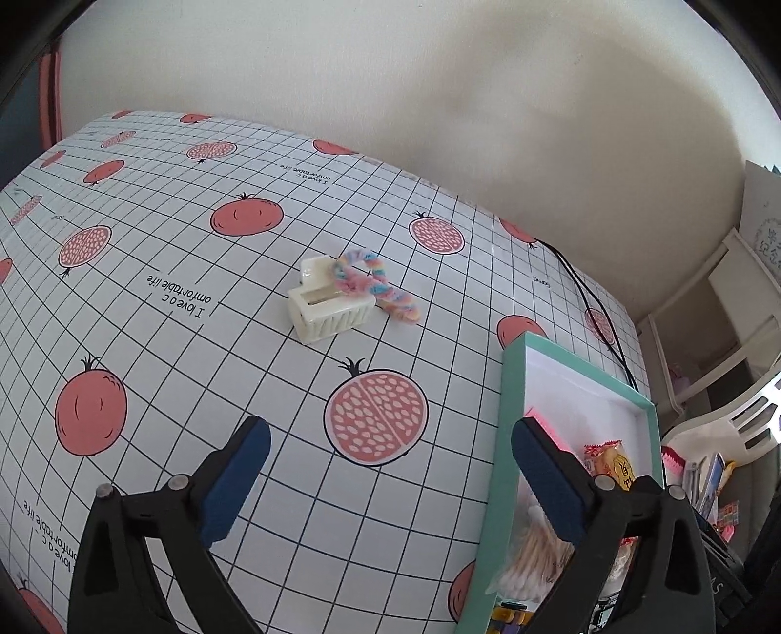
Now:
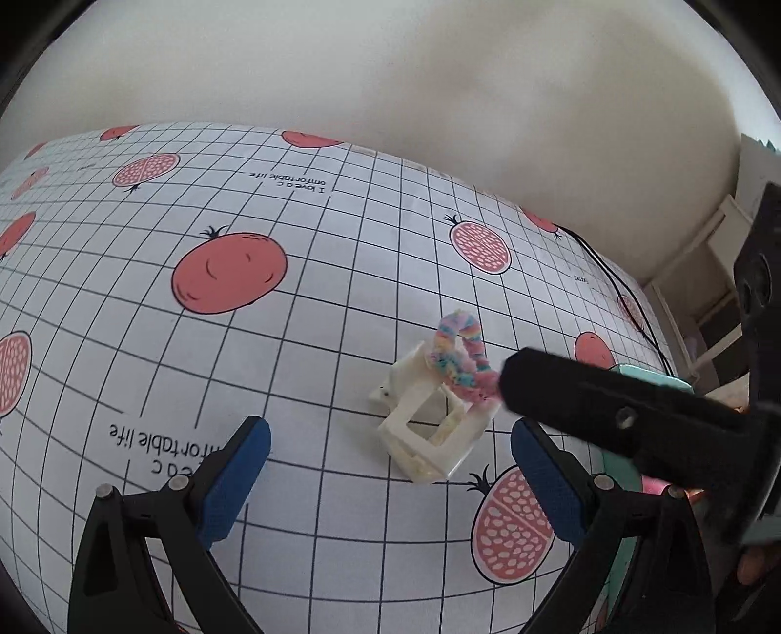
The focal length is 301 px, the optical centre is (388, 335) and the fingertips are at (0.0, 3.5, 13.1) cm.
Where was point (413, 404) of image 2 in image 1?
[310, 287]
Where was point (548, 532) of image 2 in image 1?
[405, 438]
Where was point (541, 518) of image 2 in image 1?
[401, 423]
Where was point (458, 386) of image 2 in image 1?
[336, 279]
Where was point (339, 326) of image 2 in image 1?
[297, 255]
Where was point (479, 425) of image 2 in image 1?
[343, 304]
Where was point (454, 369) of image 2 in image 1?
[338, 270]
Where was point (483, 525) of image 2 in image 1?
[342, 397]
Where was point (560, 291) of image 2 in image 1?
[507, 281]
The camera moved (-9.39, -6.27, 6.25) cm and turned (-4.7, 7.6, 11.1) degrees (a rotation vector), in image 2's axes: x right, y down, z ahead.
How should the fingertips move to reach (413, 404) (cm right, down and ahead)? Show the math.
Same point in image 1: (310, 287)
Lens distortion: small
Without the rotation = (310, 287) rotated by (4.7, -7.6, -11.1) degrees = (253, 280)
Parallax in x = 253 - 413 = -160 px
Pixels from centre = 253 - 388 = -135 px
Depth = (focal length * move right - pixels from centre * move ahead) / parallax = (301 * (-9.39) - (-135) * 6.25) / (-160) = (-2826.39 - (-843.75)) / (-160) = -1982.64 / (-160) = 12.4 cm
Right of the camera = (x - centre x) * depth / focal length = (413 - 388) * 12.4 / 301 = 1.0 cm
Down from the camera = (y - centre y) * depth / focal length = (404 - 335) * 12.4 / 301 = 2.8 cm
Offset = (right, down, depth) - fingertips = (1.0, 2.8, 12.4) - (0.0, 3.5, 13.1) = (1.0, -0.7, -0.7) cm
Between the fingers? yes
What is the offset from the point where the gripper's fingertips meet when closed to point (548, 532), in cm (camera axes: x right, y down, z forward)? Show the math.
Same point in image 1: (405, 438)
Lens distortion: too large to triangulate
Depth ~ 12.6 cm
Right of the camera ~ 9.1 cm
Down from the camera ~ 11.2 cm
Offset = (right, down, depth) - fingertips = (9.1, 11.2, 12.6) - (0.0, 3.5, 13.1) = (9.1, 7.7, -0.5) cm
Between the fingers? no
